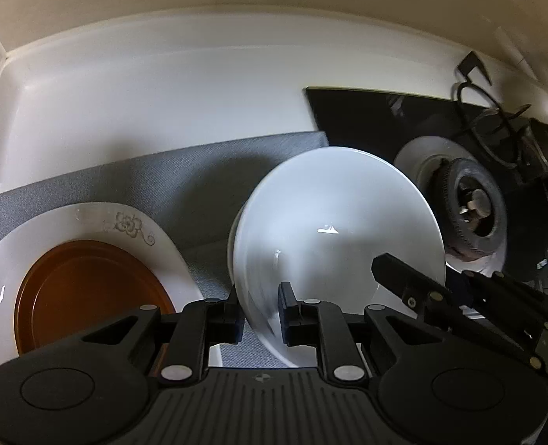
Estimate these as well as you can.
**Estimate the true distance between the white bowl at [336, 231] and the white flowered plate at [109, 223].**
Just about 0.157 meters.

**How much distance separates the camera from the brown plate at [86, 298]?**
Its depth is about 0.188 meters.

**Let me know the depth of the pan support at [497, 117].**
The camera is 0.389 meters from the pan support at [497, 117].

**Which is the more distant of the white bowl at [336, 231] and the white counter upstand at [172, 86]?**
That would be the white counter upstand.

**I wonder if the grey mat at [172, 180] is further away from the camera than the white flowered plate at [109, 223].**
yes

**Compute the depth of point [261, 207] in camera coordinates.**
Approximately 0.140 meters.

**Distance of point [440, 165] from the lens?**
The camera is 0.304 meters from point [440, 165].

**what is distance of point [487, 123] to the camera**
Depth: 0.374 meters.

